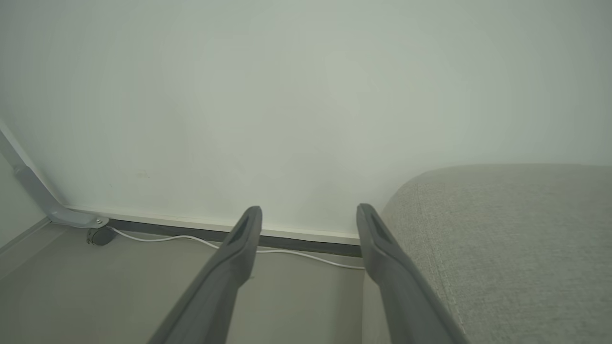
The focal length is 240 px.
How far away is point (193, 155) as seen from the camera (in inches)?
20.75

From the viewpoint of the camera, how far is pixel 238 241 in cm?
8.7

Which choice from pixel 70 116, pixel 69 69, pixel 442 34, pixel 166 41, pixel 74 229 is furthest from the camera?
pixel 74 229

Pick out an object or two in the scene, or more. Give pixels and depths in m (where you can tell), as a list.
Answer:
- white cable (191, 237)
- pale wall (287, 96): 0.411 m

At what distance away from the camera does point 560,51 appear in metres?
0.30

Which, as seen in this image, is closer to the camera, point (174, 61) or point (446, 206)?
point (446, 206)

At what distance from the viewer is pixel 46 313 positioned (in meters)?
0.51

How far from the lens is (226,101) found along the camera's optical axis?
437 millimetres

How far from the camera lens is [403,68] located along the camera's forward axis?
0.35 meters

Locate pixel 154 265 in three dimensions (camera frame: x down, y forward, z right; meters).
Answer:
(0.201, 0.619, -0.399)

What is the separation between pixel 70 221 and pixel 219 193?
1.672 ft

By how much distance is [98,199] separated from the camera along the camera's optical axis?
696mm

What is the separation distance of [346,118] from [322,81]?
7.6 cm

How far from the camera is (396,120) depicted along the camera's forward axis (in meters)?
0.40

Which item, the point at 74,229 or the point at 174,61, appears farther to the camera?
the point at 74,229

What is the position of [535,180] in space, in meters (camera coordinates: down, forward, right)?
(-0.009, 0.222, 0.229)

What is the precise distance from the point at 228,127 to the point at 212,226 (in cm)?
30.4

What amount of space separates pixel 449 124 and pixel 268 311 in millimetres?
502
